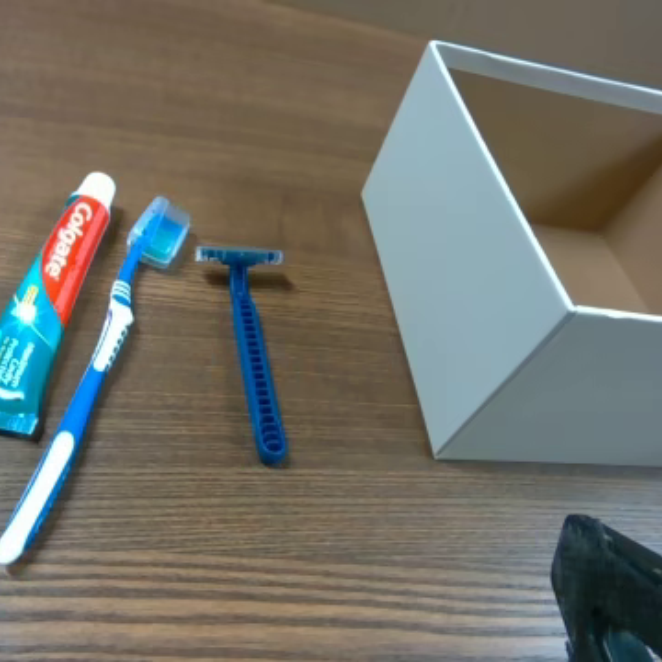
Projected onto the approach axis, the distance from the fingertips to the blue razor at pixel [239, 258] comes to 21.1 cm.
The lateral correction needed for the blue toothbrush at pixel [157, 236] is to the left.
Aligning the TCP with the blue razor at pixel [239, 258] requires a shift to the left.
